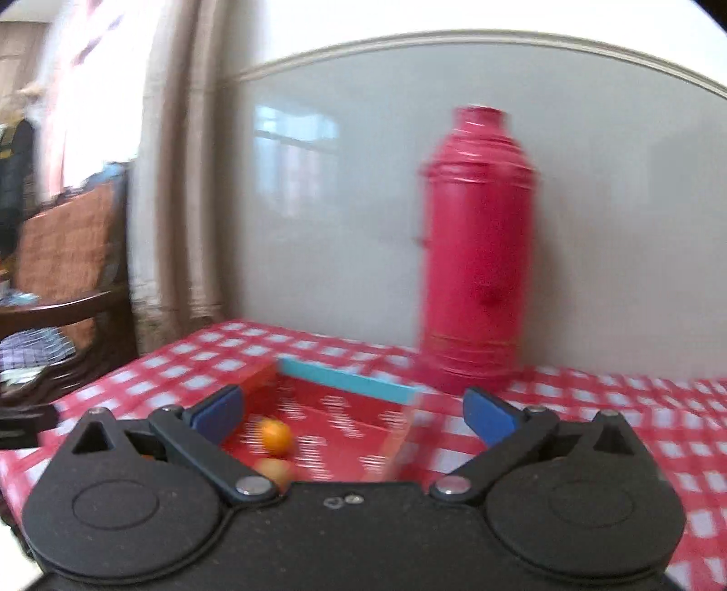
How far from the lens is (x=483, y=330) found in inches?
14.92

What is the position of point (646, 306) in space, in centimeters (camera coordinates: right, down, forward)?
(47.2, -0.3, 39.7)

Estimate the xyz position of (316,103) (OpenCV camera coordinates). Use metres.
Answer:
(-0.073, -0.383, 0.548)

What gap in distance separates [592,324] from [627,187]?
230 mm

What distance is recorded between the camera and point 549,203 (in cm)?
43.8

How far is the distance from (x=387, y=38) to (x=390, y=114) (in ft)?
0.535

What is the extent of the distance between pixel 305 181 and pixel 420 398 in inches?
18.06

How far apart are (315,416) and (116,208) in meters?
0.724

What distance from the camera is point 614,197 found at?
0.387 m

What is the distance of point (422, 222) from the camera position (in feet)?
1.730

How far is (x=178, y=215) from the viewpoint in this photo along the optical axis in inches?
24.53

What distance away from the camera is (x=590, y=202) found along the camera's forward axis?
408 mm

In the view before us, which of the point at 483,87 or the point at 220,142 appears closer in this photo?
the point at 483,87

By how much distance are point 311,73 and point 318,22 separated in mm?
140

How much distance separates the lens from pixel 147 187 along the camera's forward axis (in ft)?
1.857

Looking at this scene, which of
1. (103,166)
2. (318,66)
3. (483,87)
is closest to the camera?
(483,87)

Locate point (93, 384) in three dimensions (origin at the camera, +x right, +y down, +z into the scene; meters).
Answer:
(-0.381, 0.111, 0.376)

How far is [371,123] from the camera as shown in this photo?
1.704ft

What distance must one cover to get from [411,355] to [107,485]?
1.610 ft

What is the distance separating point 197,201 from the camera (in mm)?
616

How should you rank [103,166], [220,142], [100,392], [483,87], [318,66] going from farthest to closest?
[103,166]
[220,142]
[318,66]
[483,87]
[100,392]

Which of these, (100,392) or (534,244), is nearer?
(100,392)

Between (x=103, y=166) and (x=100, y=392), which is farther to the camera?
(x=103, y=166)
